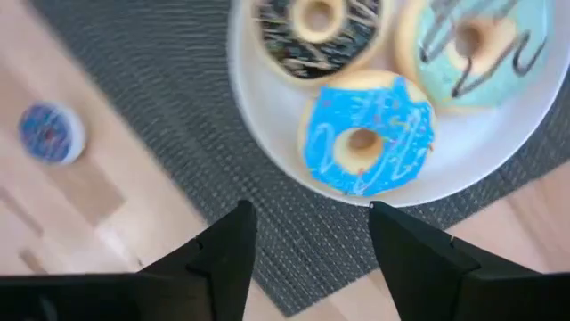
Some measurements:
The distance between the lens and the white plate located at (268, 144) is 0.197 metres.
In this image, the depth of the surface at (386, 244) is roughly 0.090 metres.
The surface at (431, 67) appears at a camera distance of 0.157 metres.
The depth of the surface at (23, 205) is 0.257 metres.
